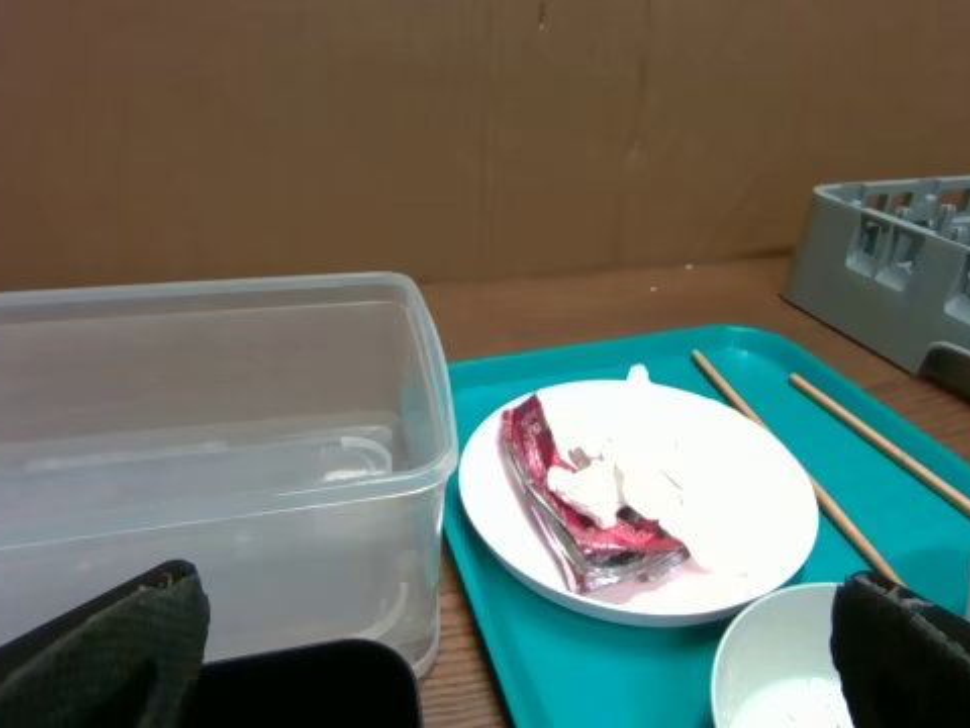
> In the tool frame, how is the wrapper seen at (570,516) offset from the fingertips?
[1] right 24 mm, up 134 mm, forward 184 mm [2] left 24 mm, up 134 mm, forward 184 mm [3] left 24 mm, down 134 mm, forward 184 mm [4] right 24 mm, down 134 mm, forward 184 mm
4
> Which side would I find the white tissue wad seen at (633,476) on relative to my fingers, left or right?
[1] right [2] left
1
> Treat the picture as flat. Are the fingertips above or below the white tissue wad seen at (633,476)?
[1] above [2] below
2
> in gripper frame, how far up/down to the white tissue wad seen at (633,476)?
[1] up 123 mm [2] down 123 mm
2
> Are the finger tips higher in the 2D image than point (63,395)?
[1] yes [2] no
2
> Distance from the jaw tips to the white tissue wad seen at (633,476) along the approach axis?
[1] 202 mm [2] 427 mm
1
